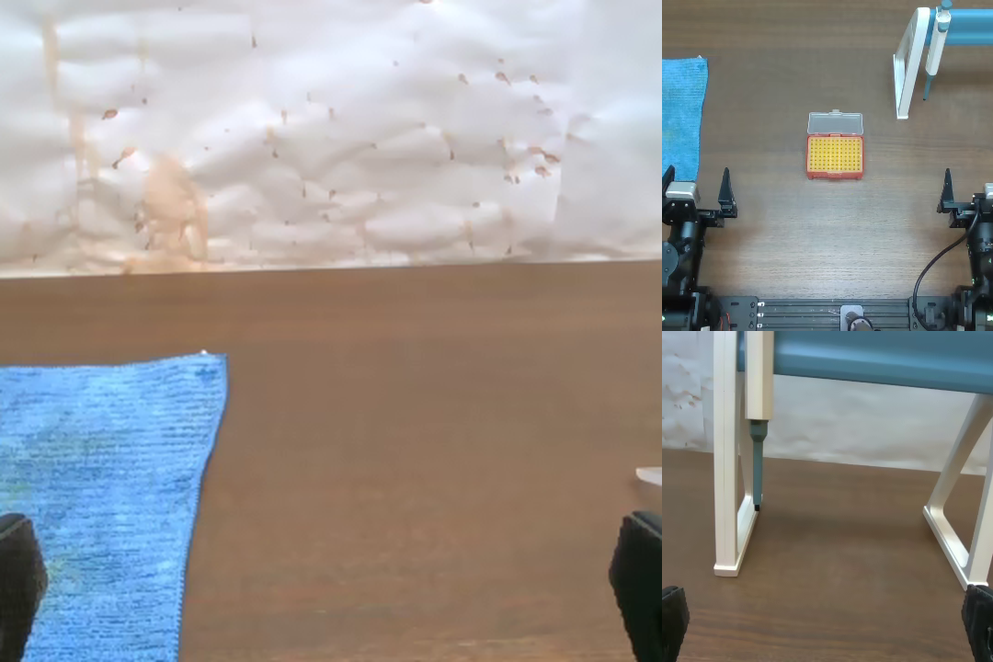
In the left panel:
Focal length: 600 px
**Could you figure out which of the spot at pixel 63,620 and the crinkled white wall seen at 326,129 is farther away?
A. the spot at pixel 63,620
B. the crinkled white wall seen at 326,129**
B.

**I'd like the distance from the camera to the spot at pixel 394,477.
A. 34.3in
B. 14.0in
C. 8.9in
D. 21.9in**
B.

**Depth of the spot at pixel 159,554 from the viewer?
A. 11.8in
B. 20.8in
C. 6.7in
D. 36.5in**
A.

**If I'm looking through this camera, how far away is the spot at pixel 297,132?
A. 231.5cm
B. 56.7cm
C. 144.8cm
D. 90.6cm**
B.

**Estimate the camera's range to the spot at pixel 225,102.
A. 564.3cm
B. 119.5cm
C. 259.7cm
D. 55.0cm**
D.

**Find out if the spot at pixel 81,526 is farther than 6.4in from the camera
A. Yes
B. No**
A.

